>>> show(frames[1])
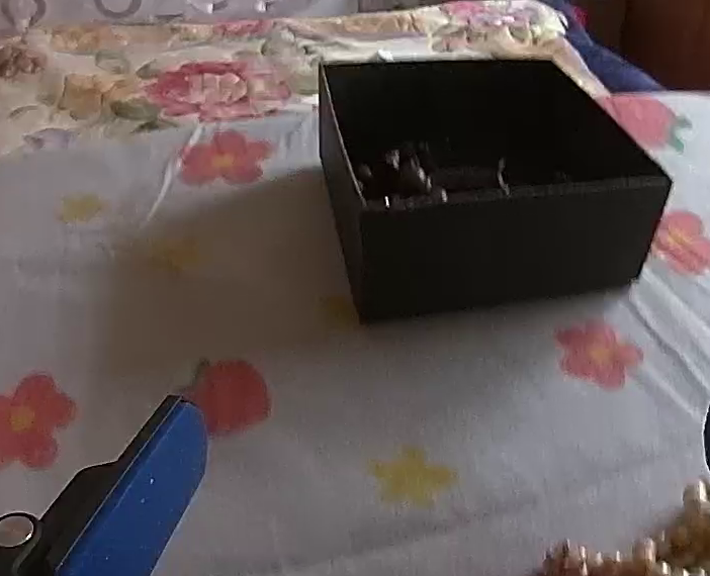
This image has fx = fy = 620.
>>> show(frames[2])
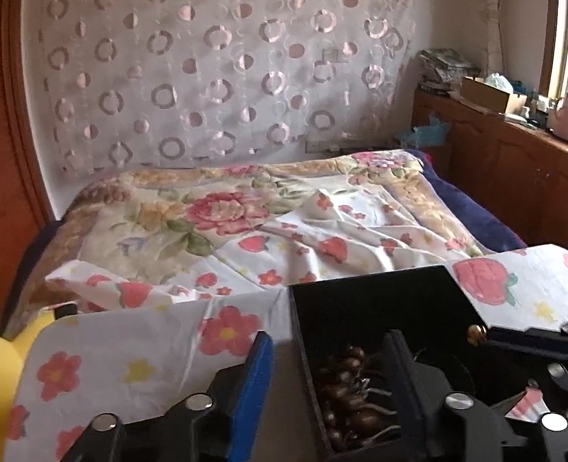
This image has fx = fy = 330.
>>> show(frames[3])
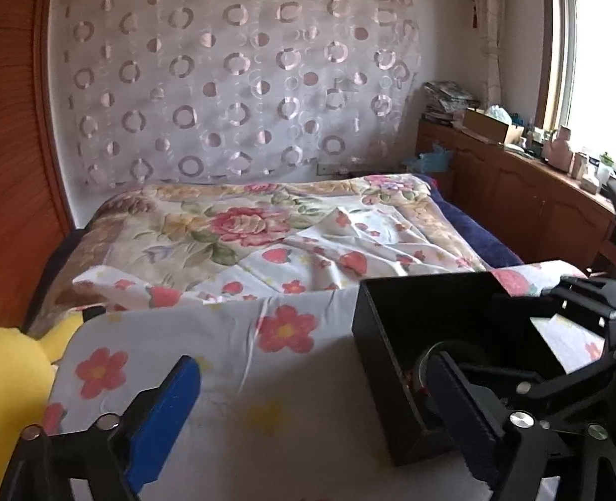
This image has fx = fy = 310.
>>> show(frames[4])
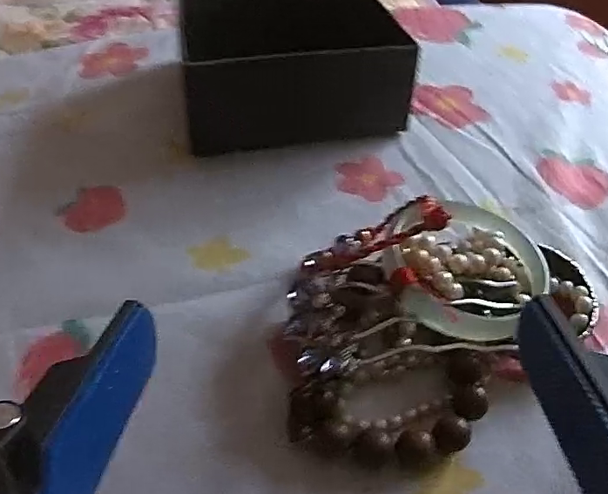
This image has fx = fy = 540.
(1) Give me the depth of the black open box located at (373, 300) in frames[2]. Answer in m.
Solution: Relative to the camera, the black open box located at (373, 300) in frames[2] sits at a depth of 0.238 m.
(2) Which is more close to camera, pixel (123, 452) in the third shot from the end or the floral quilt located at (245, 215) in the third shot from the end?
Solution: For pixel (123, 452) in the third shot from the end versus the floral quilt located at (245, 215) in the third shot from the end, closer to the camera is pixel (123, 452) in the third shot from the end.
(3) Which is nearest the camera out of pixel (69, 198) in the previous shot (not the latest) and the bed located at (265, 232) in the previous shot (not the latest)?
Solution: Measured from the camera, the closer of pixel (69, 198) in the previous shot (not the latest) and the bed located at (265, 232) in the previous shot (not the latest) is the bed located at (265, 232) in the previous shot (not the latest).
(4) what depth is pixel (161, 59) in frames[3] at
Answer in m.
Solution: The depth at pixel (161, 59) in frames[3] is 1.391 m.
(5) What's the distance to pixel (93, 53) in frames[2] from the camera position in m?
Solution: Pixel (93, 53) in frames[2] lies at roughly 1.427 m from the camera.
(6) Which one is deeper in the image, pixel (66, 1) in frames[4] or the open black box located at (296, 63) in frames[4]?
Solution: Comparing the open black box located at (296, 63) in frames[4] with pixel (66, 1) in frames[4], the object at greater depth is pixel (66, 1) in frames[4].
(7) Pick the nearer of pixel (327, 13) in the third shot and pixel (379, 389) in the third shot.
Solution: Of the two, pixel (327, 13) in the third shot and pixel (379, 389) in the third shot, the one nearest the camera is pixel (379, 389) in the third shot.
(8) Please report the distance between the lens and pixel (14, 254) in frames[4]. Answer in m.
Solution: The distance from the camera to pixel (14, 254) in frames[4] is 0.230 m.
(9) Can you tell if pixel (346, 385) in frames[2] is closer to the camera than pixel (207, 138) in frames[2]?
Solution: Yes
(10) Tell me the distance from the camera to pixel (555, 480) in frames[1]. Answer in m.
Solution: The camera is separated from pixel (555, 480) in frames[1] by 0.187 m.
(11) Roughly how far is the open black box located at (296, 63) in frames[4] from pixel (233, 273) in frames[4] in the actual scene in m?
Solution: From the open black box located at (296, 63) in frames[4] to pixel (233, 273) in frames[4] it is 0.107 m.
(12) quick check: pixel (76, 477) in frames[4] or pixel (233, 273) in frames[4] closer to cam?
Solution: Weighing pixel (76, 477) in frames[4] against pixel (233, 273) in frames[4] for camera distance, the nearer is pixel (76, 477) in frames[4].
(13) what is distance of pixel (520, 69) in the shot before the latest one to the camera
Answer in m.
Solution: Pixel (520, 69) in the shot before the latest one is at a depth of 1.400 m.
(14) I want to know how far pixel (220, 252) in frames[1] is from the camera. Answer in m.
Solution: Looking through the camera, pixel (220, 252) in frames[1] is about 0.275 m away.
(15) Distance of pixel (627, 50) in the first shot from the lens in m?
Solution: The range from the camera to pixel (627, 50) in the first shot is 1.753 m.
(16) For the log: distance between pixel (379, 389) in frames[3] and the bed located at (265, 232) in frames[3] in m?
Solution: A string stretched from pixel (379, 389) in frames[3] to the bed located at (265, 232) in frames[3] would measure 0.793 m.
